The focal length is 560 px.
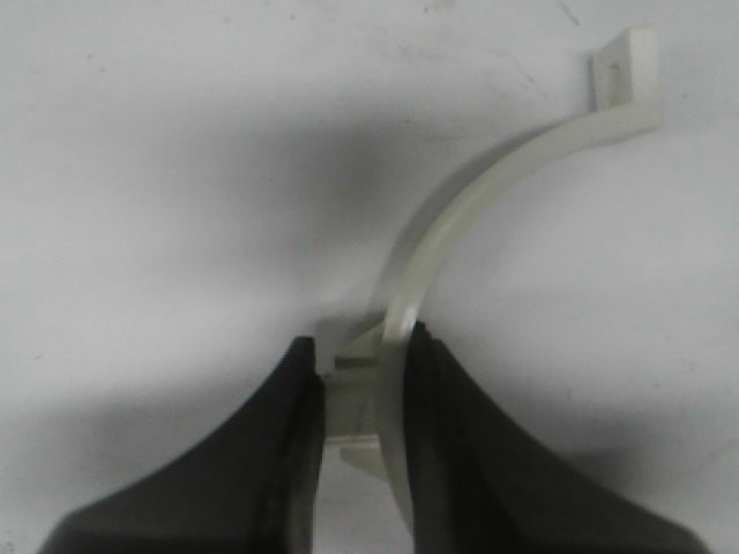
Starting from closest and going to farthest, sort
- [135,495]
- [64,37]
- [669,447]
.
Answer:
[135,495] → [64,37] → [669,447]

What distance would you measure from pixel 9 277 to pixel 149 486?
82mm

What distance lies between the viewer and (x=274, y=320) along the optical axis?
0.435ft

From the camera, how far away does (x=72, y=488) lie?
13.0 cm

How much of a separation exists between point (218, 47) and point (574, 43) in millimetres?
83

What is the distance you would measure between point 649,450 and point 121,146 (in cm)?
14.8

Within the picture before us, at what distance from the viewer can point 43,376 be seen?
0.13 meters

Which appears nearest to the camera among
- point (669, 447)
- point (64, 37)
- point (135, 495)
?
point (135, 495)

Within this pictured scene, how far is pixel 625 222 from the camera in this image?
141 mm

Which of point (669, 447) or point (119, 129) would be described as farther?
point (669, 447)

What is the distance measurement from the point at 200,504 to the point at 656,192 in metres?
0.13

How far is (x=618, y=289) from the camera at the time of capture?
143 mm

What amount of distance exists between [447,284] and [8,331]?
0.10 meters

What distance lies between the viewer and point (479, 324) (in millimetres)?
139

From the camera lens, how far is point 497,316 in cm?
13.9

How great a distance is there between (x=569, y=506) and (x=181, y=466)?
4.8 centimetres

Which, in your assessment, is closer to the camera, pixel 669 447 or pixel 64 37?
pixel 64 37

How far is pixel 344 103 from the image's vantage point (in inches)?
5.17

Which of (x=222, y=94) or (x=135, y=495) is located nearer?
(x=135, y=495)

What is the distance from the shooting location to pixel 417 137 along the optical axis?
0.438 ft

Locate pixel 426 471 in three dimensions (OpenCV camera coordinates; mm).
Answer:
(10, 40, 103)

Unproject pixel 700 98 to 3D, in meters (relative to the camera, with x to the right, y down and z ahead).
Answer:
(0.082, -0.038, 0.141)

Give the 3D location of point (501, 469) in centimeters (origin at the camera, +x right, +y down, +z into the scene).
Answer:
(1.7, 2.8, 7.4)
